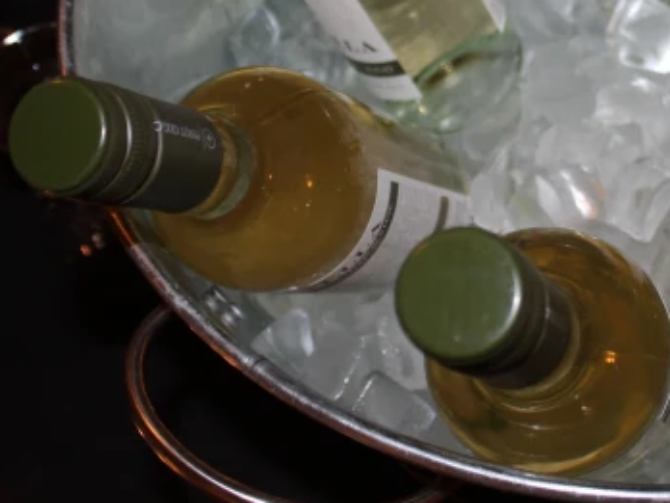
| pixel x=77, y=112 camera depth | 39.6cm |
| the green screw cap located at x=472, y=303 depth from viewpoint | 36.9cm |
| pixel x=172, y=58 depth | 60.9cm |
